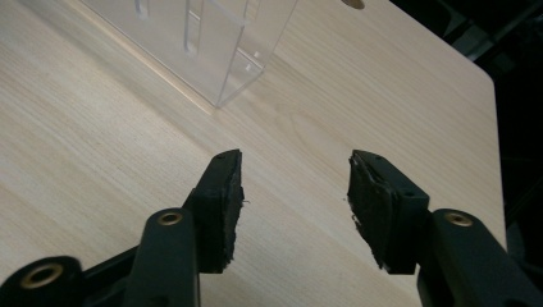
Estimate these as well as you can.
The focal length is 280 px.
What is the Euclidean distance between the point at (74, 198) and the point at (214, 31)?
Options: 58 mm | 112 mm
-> 112 mm
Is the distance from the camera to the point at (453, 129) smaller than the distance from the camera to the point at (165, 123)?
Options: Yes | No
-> No
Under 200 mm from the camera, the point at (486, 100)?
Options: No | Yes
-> No
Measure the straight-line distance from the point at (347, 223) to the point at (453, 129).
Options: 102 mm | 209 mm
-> 209 mm
